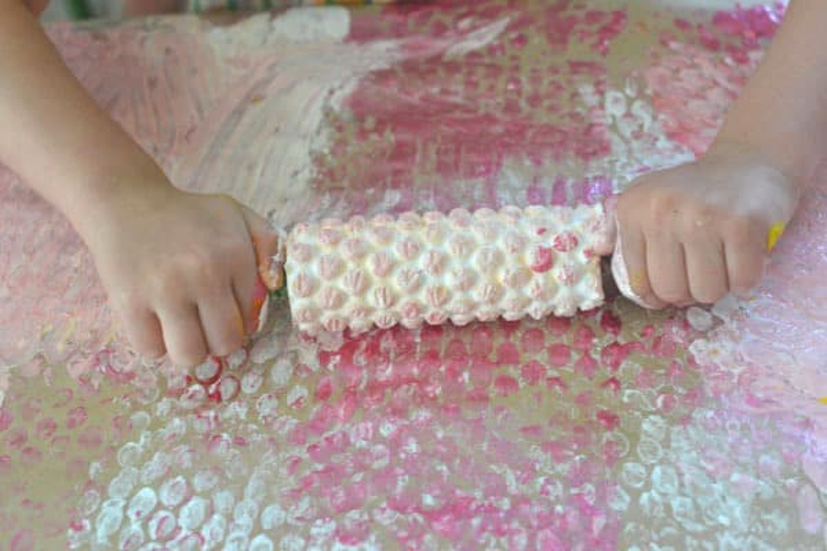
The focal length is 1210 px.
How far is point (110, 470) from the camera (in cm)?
50.9
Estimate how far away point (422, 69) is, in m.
0.636
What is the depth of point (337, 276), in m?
0.505
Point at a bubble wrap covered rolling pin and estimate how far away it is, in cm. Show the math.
Position in the image: (445, 266)
Edge pixels: (286, 280), (605, 247)
Size in pixels = sqrt((605 - 286)**2 + (280 - 247)**2) = 321 px
Physical size ~ 13.5 cm
Distance from the camera = focal length * physical size / size in pixels = 1210 * 13.5 / 321 = 50.9 cm
